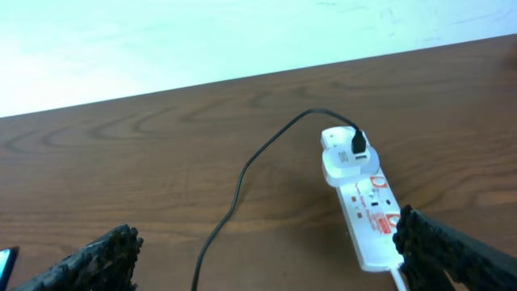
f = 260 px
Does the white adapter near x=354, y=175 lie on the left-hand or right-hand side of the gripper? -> right
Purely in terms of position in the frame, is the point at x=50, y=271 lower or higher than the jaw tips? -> lower
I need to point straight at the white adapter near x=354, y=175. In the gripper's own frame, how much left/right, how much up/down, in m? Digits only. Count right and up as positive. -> (0.121, -0.099)
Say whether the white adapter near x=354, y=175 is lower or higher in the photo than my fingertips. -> higher
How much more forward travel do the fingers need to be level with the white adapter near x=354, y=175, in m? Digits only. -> 0.210
